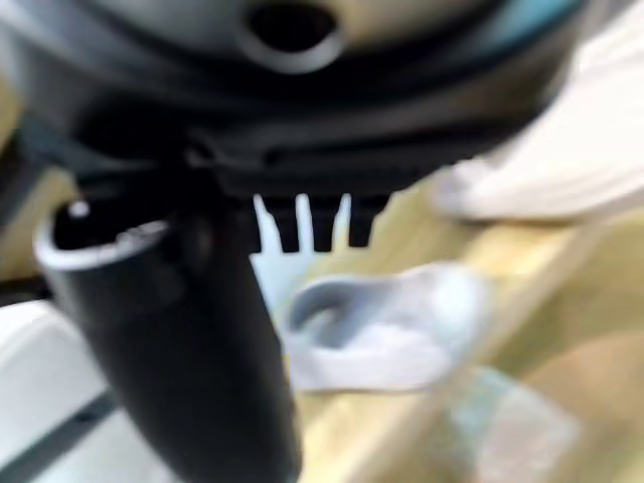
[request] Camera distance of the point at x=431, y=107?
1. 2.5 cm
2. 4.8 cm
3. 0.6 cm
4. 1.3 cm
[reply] 2. 4.8 cm
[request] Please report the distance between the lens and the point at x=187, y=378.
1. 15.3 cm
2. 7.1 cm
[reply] 2. 7.1 cm
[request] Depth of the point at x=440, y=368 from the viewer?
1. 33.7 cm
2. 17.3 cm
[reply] 2. 17.3 cm
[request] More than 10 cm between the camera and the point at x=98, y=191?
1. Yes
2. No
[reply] 2. No
